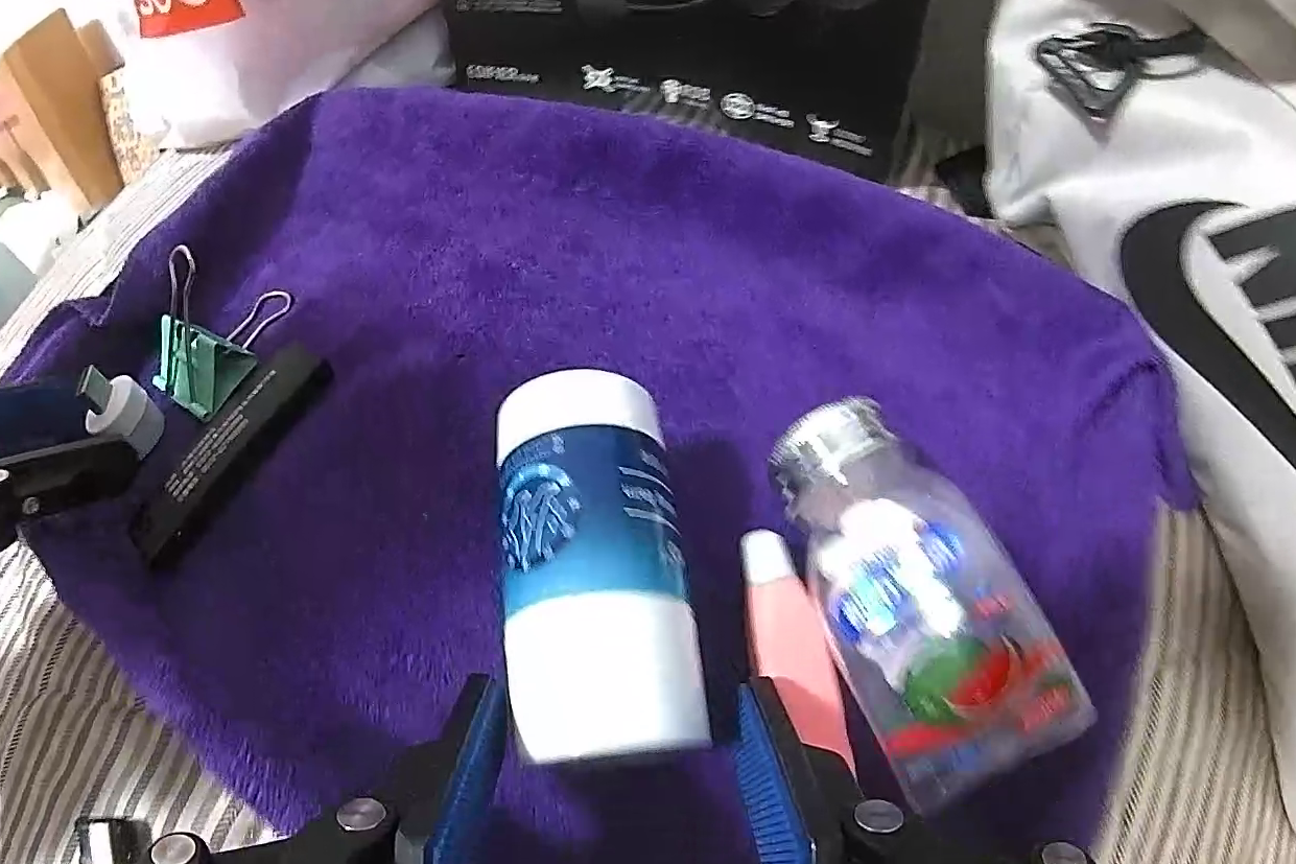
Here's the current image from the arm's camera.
Tell me which of the blue-and-white balm tube and the purple towel at (458, 250) sits nearer to the lens. Answer: the blue-and-white balm tube
Does the blue-and-white balm tube measure less than 81 millimetres from side to side? Answer yes or no. Answer: yes
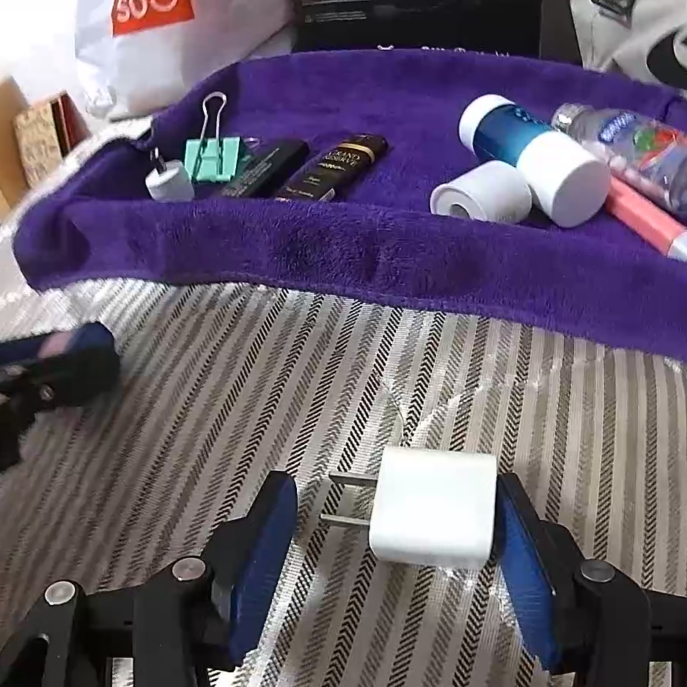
Tell me which of the small white cube-shaped wall charger at (432, 498) and the white labelled roll at (493, 194) sits nearer to the lens. Answer: the small white cube-shaped wall charger
Does the small white cube-shaped wall charger at (432, 498) measure less than 50 millimetres from side to side? Answer yes or no. Answer: yes
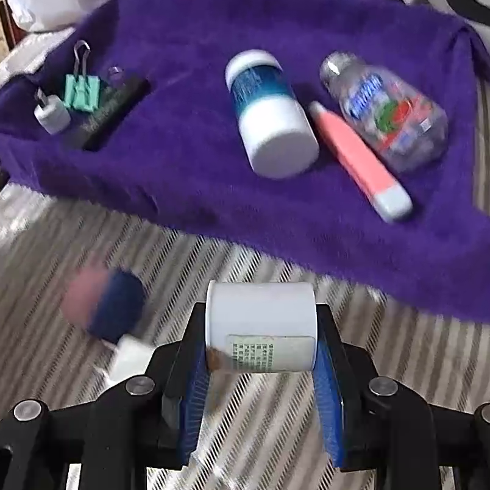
Tell me which of the white labelled roll at (259, 326) and the purple towel sits nearer to the lens. Answer: the white labelled roll
Does the white labelled roll at (259, 326) measure less than 20 millimetres from side to side? Answer yes or no. Answer: no
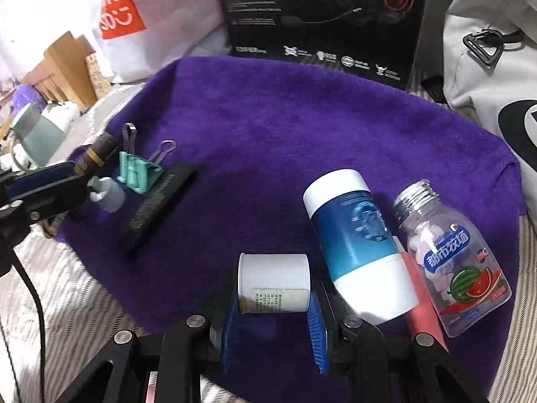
Tell me which of the white labelled roll at (274, 282) and the purple towel sits nearer to the lens. Answer: the white labelled roll
